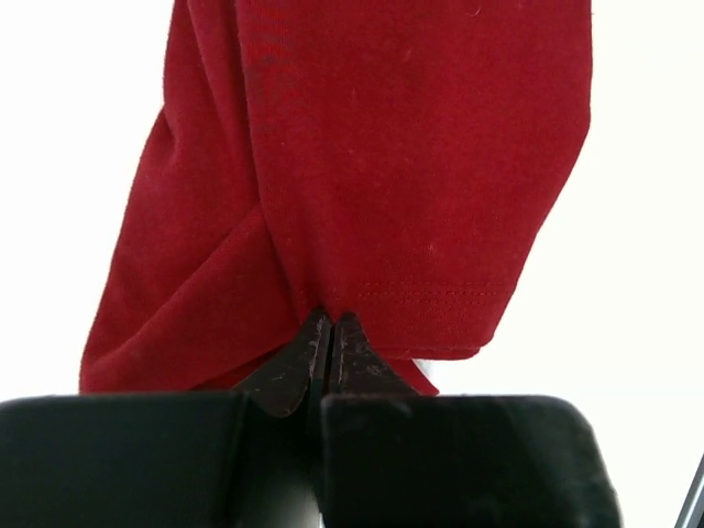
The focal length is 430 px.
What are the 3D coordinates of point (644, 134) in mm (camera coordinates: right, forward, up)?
(128, 189, 60)

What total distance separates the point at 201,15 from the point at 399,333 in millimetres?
127

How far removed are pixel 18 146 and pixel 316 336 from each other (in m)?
0.129

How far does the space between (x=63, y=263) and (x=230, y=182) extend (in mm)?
75

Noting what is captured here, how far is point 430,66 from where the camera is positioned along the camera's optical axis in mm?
149

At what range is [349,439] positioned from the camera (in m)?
0.032

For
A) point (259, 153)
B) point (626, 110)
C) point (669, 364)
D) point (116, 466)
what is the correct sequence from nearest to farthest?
point (116, 466)
point (259, 153)
point (626, 110)
point (669, 364)

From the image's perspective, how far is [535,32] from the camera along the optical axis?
6.02 inches

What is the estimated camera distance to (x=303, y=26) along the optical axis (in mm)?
137

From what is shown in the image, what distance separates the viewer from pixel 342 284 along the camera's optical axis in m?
0.151

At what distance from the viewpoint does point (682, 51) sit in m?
0.182

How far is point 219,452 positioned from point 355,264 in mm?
120

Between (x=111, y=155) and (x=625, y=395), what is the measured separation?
265 millimetres

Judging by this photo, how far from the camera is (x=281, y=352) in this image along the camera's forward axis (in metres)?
0.102

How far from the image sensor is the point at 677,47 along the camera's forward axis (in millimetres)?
181

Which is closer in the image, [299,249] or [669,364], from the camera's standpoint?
[299,249]

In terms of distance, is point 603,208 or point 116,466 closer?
point 116,466

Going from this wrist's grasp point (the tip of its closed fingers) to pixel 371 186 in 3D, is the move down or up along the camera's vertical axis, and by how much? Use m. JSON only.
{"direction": "up", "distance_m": 0.046}

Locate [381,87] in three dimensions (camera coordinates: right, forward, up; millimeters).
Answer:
(9, 148, 63)

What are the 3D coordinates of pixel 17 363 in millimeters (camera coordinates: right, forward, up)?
(-134, 169, -37)

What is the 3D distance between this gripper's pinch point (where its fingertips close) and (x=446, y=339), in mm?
44

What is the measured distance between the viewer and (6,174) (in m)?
0.151

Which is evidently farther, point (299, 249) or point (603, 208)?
point (603, 208)

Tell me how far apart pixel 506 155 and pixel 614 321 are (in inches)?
4.44

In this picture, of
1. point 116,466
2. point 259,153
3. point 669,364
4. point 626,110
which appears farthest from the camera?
point 669,364

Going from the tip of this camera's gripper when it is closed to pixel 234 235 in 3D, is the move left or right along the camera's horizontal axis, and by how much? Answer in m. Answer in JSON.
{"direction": "left", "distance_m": 0.035}

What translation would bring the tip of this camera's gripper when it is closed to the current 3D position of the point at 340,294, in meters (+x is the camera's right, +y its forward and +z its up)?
(0.001, 0.001, 0.008)
